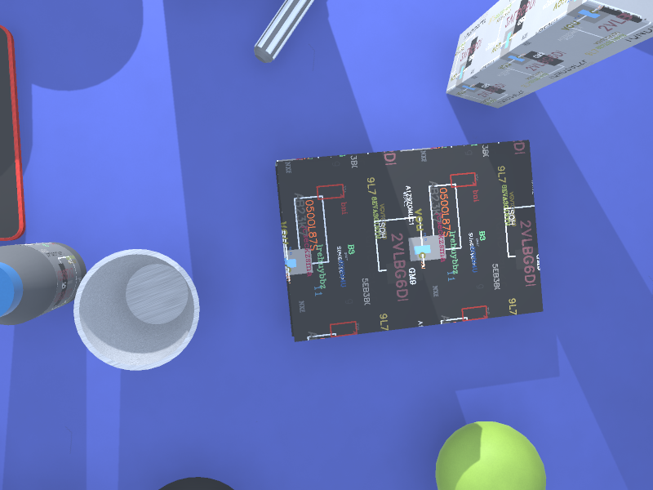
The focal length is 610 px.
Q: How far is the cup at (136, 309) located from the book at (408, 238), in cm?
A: 20.0
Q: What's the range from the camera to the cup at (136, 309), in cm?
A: 43.0
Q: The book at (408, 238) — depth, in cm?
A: 43.7
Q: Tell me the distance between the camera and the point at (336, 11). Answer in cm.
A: 44.8
